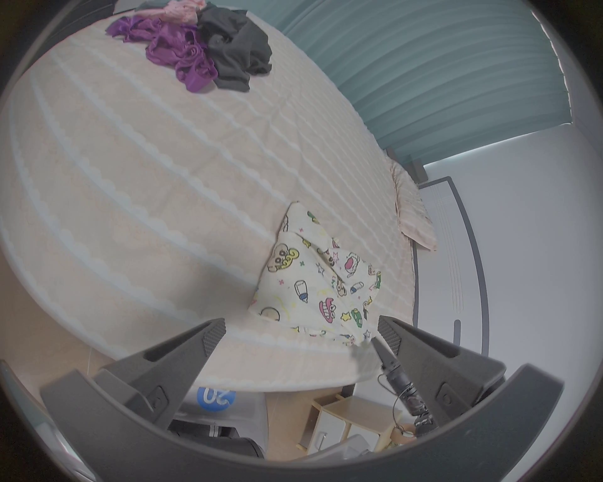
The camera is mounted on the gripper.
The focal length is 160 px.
(1) Guess how far the spot at pixel <323, 209> is from the lens. Give it in cm. Reply in plain English.
Solution: Maybe 37.5 centimetres.
(2) closest to cam between the spot at pixel <360, 208> and the spot at pixel <264, 265>? Reply in plain English.
Solution: Pretty sure it's the spot at pixel <264, 265>.
(3) So how far away from us is the spot at pixel <332, 327> in this picture in cm? Reply in plain English.
Solution: It's 25.7 centimetres away.
(4) Would you say the spot at pixel <375, 279> sits under 77 centimetres away from the camera?
Solution: Yes
(5) Need the farther of the spot at pixel <324, 134> and the spot at pixel <384, 192> from the camera. Reply in plain English.
Solution: The more distant is the spot at pixel <384, 192>.
